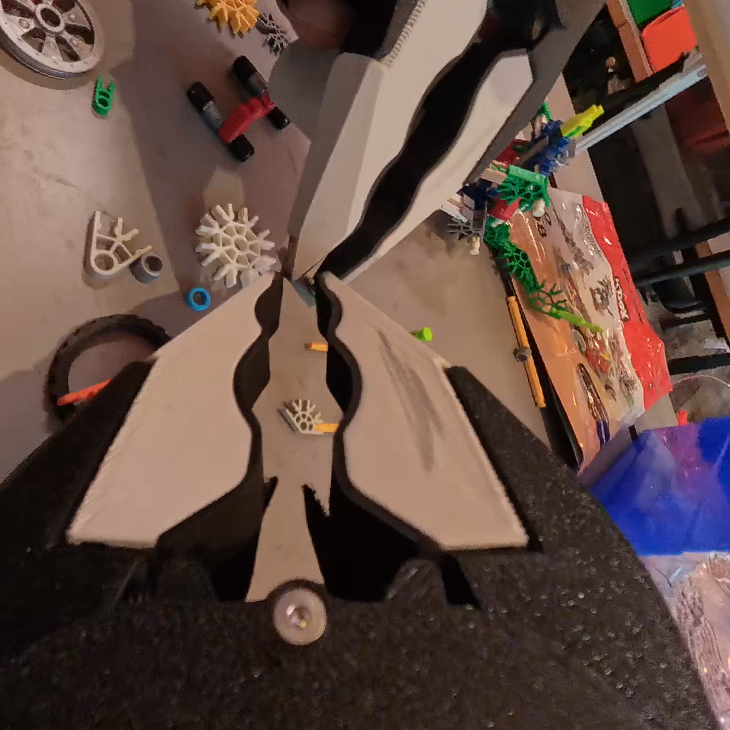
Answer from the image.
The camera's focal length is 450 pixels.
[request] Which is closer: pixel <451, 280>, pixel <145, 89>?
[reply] Pixel <145, 89>.
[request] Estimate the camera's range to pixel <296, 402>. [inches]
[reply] Pixel <296, 402> sits about 7.9 in away.
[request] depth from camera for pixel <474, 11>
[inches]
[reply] I'd say 4.7 in.
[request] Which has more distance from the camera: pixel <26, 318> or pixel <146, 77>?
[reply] I'd go with pixel <146, 77>.
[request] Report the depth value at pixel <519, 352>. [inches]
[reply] 14.1 in, roughly.
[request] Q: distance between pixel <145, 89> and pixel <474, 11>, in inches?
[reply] Roughly 5.3 in in a straight line.
